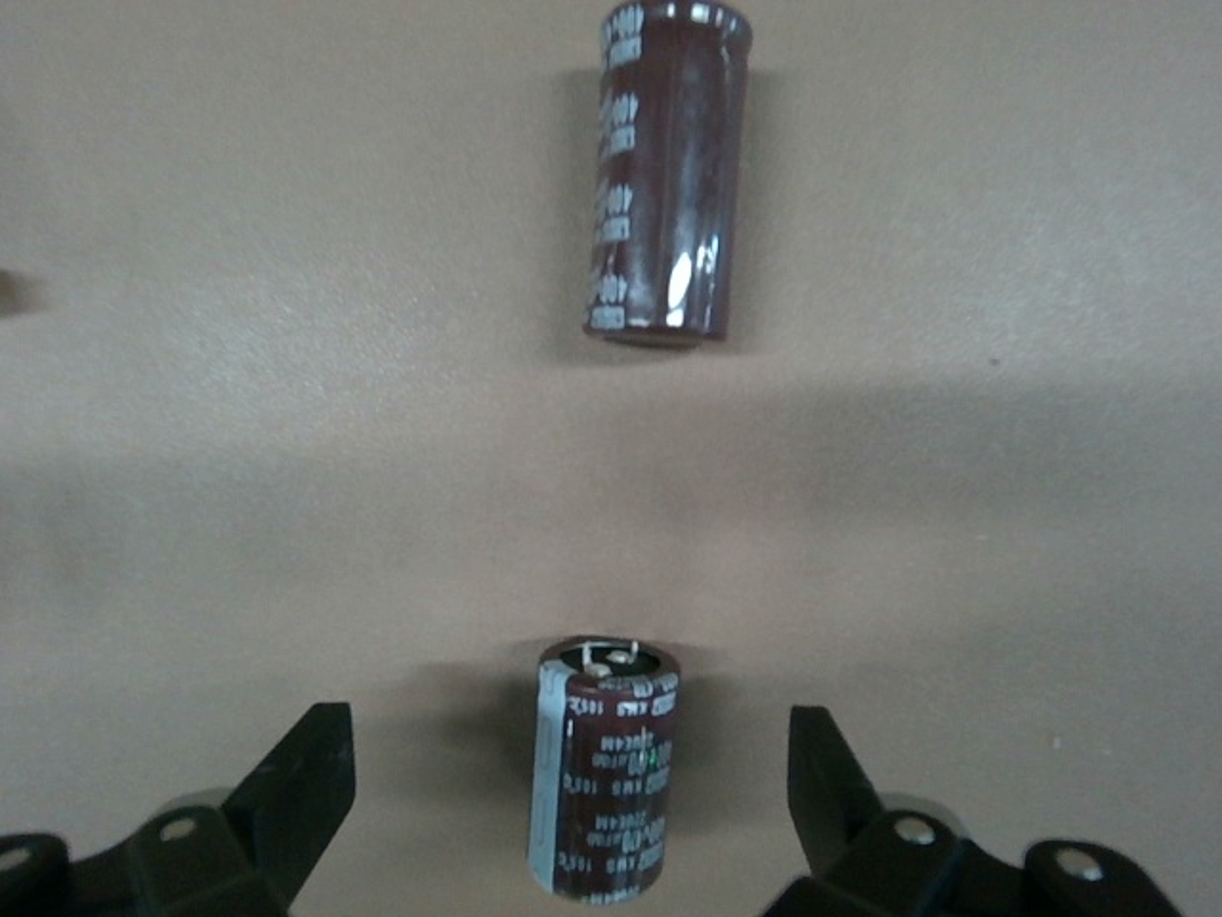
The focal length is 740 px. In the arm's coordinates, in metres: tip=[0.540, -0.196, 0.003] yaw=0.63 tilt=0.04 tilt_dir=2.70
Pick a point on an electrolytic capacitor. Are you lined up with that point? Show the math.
Electrolytic capacitor: pixel (606, 793)
Spot straight below the gripper: (570, 746)
Offset right in the picture: about 0.009 m
Offset up in the picture: about 0.000 m
Picture right, in the arm's axes = (cos(yaw), sin(yaw)) = (cos(0.63), sin(0.63)) = (0.808, 0.589)
Picture up, in the arm's axes = (-sin(yaw), cos(yaw)) = (-0.589, 0.808)
Move = offset right * picture right + offset up * picture up = 0.009 * (0.808, 0.589) + 0.000 * (-0.589, 0.808) = (0.007, 0.005) m
Goal = tip + move = (0.540, -0.196) + (0.007, 0.005) = (0.547, -0.191) m
Distance to move = sqrt(0.007^2 + 0.005^2) = 0.009 m
Lined up (within 0.02 m)? 0.009 < 0.02, so yes
